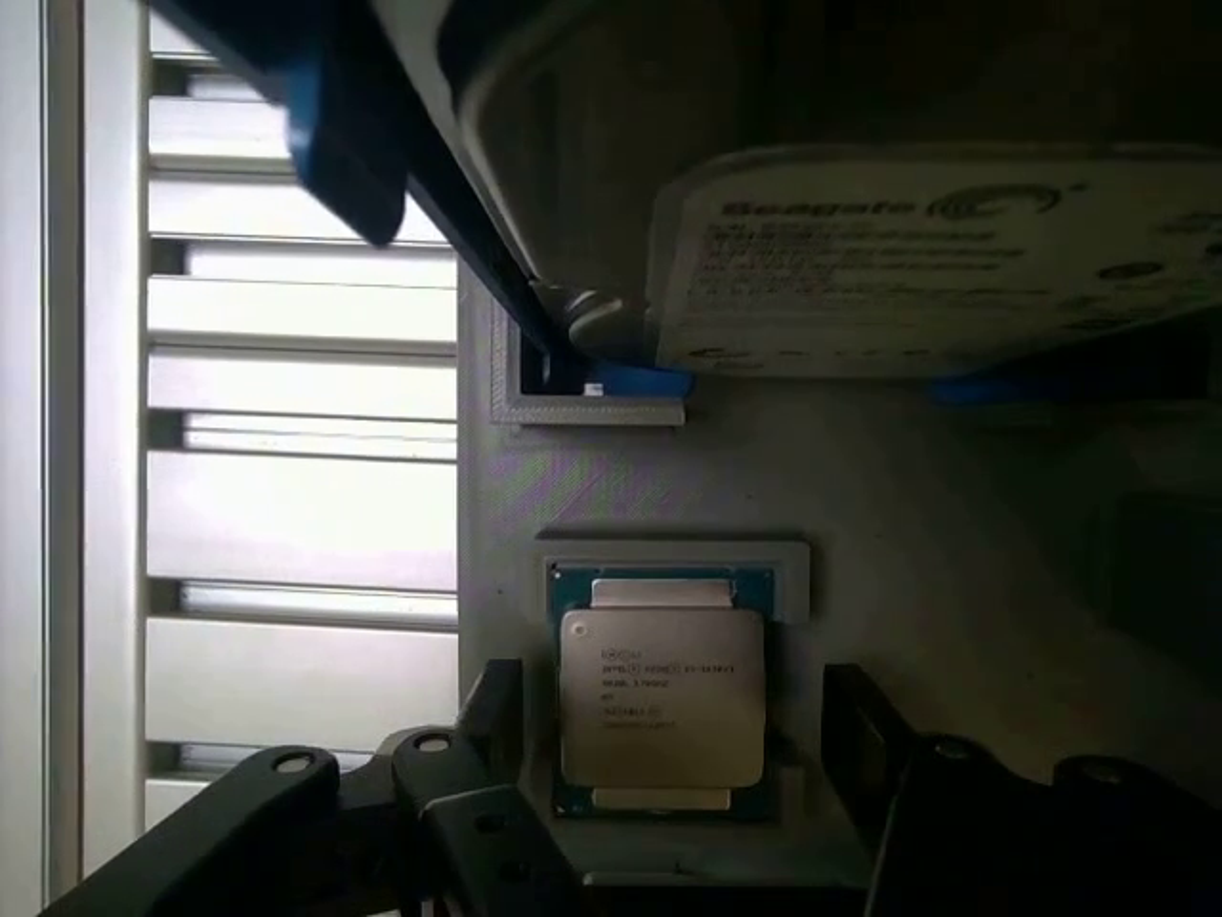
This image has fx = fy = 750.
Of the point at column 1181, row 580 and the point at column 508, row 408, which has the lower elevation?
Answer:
the point at column 1181, row 580
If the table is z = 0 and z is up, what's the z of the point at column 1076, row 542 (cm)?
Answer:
about 0.0 centimetres
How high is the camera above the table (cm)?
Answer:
about 16.6 centimetres
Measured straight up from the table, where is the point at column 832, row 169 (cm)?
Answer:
about 12.1 centimetres
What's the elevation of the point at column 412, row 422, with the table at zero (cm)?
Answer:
about 0.0 centimetres
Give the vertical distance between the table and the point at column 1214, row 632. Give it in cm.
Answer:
about 2.6 centimetres
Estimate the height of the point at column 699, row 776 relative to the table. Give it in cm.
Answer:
about 1.7 centimetres
